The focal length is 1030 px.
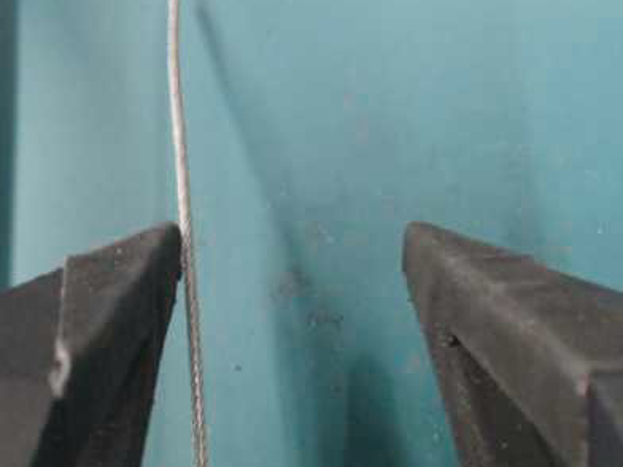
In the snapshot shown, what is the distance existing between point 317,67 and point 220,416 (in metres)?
0.071

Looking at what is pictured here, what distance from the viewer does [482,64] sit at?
20.5cm

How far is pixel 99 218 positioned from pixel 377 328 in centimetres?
5.7

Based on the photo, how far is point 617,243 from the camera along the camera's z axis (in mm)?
198

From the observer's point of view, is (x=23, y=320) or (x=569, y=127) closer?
(x=23, y=320)

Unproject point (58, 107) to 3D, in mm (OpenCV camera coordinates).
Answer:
(-51, -25, 203)

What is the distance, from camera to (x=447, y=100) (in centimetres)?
20.4

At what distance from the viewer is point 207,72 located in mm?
205

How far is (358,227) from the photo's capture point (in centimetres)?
19.9

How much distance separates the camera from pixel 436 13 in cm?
20.7

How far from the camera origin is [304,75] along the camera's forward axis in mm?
205

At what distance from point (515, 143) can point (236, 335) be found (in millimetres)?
65

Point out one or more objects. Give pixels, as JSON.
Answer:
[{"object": "wire", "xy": [183, 192]}]

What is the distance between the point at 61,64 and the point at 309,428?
0.087m

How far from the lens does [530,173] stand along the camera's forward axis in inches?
7.89

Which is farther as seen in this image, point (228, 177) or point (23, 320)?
point (228, 177)

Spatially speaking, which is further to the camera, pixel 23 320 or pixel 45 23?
pixel 45 23

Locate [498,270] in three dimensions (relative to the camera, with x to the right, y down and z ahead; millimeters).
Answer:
(21, 4, 121)
